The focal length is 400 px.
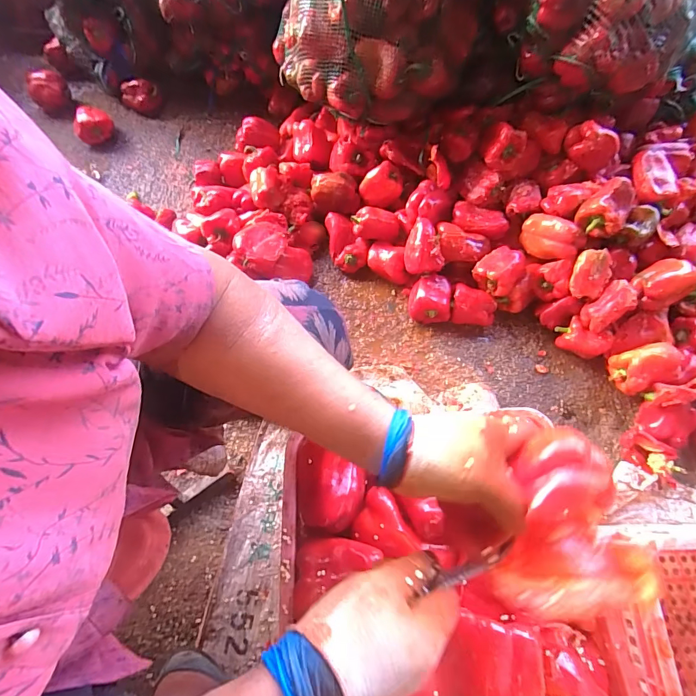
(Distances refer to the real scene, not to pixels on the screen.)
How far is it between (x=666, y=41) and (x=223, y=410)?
1094 mm

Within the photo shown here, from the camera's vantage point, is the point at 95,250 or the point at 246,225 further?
the point at 246,225

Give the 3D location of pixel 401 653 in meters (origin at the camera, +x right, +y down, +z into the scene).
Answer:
(0.034, 0.192, 0.256)

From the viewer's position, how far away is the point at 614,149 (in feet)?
2.809

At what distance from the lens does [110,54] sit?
1118 millimetres

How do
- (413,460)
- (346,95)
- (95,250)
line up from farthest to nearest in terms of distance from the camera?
(346,95), (413,460), (95,250)

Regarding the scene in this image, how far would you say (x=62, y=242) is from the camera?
0.157 metres

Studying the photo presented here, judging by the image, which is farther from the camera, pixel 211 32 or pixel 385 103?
pixel 211 32

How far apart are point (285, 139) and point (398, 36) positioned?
0.405 metres

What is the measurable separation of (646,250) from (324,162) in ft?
2.598

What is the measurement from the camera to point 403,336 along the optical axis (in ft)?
2.925

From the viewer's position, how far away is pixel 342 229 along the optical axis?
0.942 meters

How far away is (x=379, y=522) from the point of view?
1.477 feet

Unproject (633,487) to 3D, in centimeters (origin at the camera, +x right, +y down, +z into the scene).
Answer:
(49.7, 24.1, 68.8)

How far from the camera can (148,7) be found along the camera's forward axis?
1.007 metres

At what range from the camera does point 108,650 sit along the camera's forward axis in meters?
0.388

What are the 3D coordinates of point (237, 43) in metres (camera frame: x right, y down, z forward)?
(-0.298, -0.824, 1.042)

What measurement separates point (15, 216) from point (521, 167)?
98.0cm

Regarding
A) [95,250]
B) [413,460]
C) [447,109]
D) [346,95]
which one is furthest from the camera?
[447,109]

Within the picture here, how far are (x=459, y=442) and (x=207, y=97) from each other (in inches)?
50.20

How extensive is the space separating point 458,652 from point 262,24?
4.248 feet

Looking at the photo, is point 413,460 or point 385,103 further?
point 385,103

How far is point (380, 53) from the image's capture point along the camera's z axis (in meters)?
0.786
